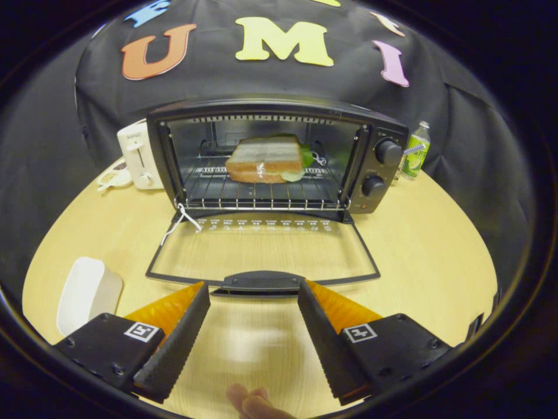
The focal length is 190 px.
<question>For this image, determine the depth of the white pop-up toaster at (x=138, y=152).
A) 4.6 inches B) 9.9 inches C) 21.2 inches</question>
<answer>B) 9.9 inches</answer>
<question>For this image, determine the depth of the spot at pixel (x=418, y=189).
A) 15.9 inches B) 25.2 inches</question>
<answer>A) 15.9 inches</answer>
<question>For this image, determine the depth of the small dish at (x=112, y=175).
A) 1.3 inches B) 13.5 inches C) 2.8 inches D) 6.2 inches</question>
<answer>B) 13.5 inches</answer>
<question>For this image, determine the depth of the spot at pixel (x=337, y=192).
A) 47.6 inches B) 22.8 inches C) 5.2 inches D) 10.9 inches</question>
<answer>D) 10.9 inches</answer>
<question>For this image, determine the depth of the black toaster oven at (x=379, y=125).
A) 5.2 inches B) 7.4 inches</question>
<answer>B) 7.4 inches</answer>
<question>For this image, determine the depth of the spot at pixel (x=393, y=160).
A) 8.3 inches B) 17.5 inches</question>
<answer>A) 8.3 inches</answer>
